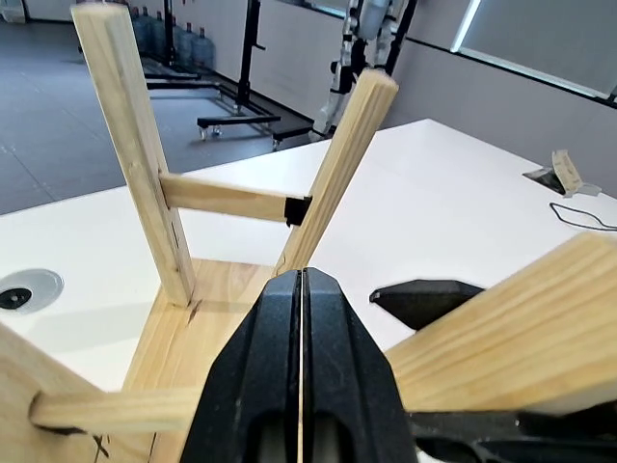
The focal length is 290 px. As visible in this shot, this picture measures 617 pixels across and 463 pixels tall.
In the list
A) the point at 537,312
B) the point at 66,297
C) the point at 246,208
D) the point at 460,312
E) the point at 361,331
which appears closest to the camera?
the point at 361,331

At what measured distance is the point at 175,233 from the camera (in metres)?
0.246

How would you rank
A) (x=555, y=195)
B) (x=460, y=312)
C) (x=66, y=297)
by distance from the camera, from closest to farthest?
1. (x=460, y=312)
2. (x=66, y=297)
3. (x=555, y=195)

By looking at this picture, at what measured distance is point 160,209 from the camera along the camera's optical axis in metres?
0.215

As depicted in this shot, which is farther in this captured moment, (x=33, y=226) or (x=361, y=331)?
(x=33, y=226)

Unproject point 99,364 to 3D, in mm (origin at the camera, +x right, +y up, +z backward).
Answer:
(-174, -93, -245)

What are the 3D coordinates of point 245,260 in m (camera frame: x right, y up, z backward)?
(-0.079, -0.011, -0.368)

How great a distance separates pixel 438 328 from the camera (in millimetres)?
129

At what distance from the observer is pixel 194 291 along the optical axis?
313mm

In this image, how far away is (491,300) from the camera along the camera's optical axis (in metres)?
0.111

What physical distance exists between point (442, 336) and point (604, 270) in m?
0.059

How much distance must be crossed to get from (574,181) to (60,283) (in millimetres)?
1209

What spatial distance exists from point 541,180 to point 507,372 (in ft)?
3.383

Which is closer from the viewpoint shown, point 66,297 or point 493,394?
point 493,394

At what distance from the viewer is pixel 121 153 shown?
0.600 feet

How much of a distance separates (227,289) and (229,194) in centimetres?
14.0

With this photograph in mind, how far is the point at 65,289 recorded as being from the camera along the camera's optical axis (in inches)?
11.32

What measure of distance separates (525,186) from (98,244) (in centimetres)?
98.3

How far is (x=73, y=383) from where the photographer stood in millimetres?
133

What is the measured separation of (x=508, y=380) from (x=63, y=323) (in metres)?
0.331

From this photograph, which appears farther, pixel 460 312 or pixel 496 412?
pixel 460 312

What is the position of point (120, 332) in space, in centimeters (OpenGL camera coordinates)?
(-17.1, -7.3, -26.9)

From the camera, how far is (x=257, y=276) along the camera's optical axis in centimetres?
34.9
